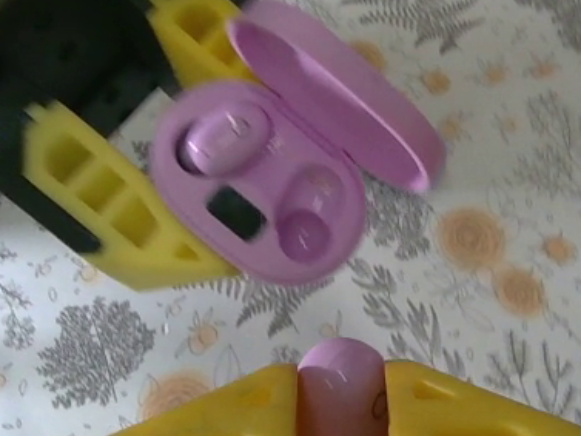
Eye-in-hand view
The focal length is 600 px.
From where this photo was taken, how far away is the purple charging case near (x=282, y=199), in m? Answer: The purple charging case near (x=282, y=199) sits about 0.154 m away.
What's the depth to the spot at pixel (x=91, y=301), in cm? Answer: Roughly 36.1 cm.
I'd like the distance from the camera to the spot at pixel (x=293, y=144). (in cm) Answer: Approximately 15.3 cm.
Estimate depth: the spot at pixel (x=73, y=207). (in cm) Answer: 15.1 cm, roughly.
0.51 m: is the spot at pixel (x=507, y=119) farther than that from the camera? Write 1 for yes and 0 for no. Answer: 0
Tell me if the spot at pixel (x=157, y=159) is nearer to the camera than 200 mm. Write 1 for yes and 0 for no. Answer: 1
